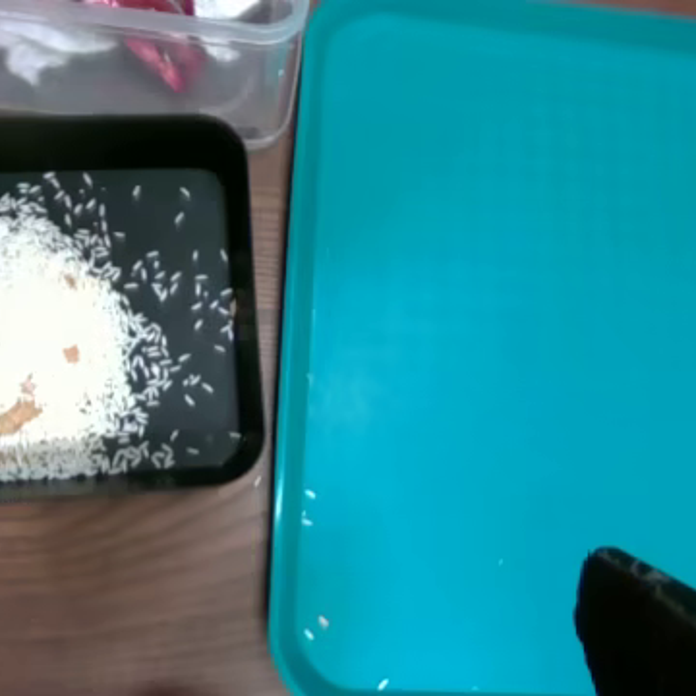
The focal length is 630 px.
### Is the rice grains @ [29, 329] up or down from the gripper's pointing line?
Down

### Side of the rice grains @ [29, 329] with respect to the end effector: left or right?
Left

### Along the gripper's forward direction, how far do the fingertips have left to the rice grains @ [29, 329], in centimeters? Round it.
Approx. 22 centimeters

